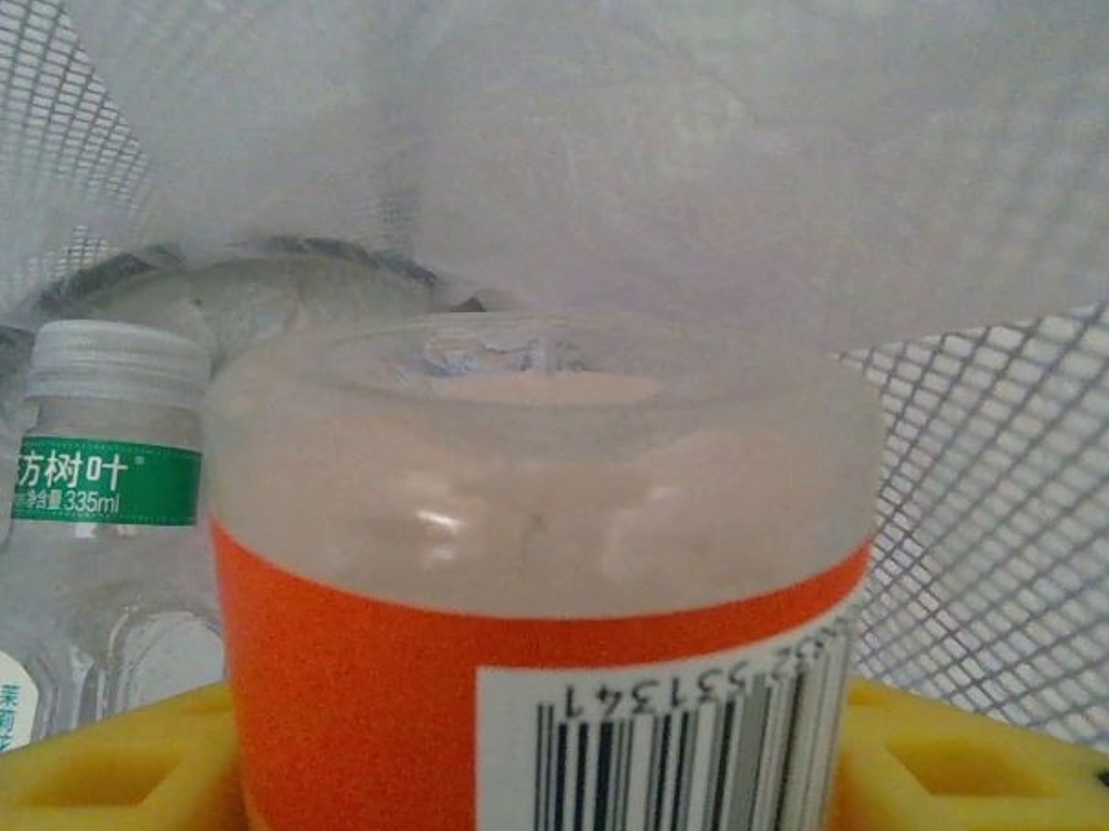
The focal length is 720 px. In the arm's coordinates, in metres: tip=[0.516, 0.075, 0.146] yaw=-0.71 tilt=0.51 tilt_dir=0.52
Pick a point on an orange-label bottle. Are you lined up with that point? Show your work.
Orange-label bottle: pixel (545, 539)
Spot straight below the gripper: (529, 702)
Offset right in the image ≈ -0.008 m, ignoring height (the point only appears right of the landing spot because of the viewpoint)
Offset up in the image ≈ 0.028 m
Image right, in the arm's axes = (cos(yaw), sin(yaw)) = (cos(-0.71), sin(-0.71)) = (0.758, -0.652)
Image up, in the arm's axes = (-sin(yaw), cos(yaw)) = (0.652, 0.758)
Move = offset right * image right + offset up * image up = -0.008 * (0.758, -0.652) + 0.028 * (0.652, 0.758) = (0.012, 0.026) m
Goal = tip + move = (0.516, 0.075) + (0.012, 0.026) = (0.528, 0.101) m
Distance to move = sqrt(0.012^2 + 0.026^2) = 0.029 m
Lined up (within 0.02 m)? 0.029 >= 0.02, so no
